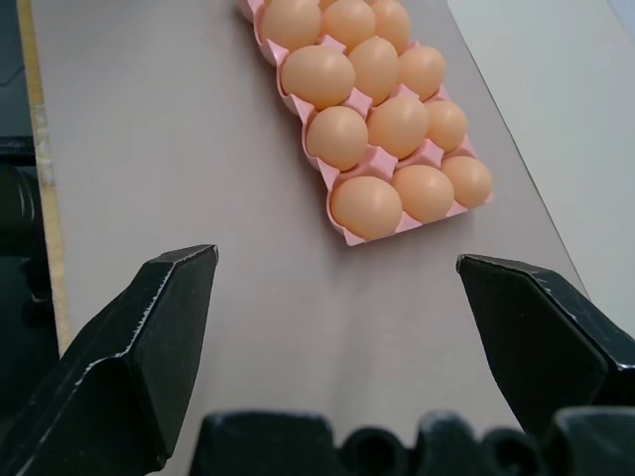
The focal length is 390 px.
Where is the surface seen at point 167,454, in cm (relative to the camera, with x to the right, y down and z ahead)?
(-2.6, 3.8, 6.8)

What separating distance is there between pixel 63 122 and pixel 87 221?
0.062 meters

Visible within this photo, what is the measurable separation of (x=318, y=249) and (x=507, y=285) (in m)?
0.165

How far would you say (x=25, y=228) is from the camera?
0.401 m

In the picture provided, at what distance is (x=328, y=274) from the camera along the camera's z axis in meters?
0.235

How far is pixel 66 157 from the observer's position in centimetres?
21.0

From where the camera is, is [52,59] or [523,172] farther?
[523,172]

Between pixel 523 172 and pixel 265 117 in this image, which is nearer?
pixel 265 117

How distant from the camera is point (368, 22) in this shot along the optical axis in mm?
274

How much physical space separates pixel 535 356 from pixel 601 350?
0.015 m

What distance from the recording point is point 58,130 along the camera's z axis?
0.701ft

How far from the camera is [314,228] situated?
0.247 meters

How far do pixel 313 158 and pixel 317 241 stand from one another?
0.051m

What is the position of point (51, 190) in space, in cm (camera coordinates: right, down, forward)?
(-13.4, -2.3, 19.9)

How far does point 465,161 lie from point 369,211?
9.7 cm

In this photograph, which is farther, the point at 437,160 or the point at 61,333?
the point at 437,160

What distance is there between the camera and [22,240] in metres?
0.405

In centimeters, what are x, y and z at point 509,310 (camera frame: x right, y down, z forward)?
(4.0, 1.5, 8.0)

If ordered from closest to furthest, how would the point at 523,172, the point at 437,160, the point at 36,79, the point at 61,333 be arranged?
the point at 61,333 < the point at 36,79 < the point at 437,160 < the point at 523,172

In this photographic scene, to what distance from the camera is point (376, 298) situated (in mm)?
239

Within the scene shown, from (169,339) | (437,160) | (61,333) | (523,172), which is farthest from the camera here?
(523,172)

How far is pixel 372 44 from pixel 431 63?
1.99 inches

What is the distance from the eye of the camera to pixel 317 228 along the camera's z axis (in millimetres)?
247
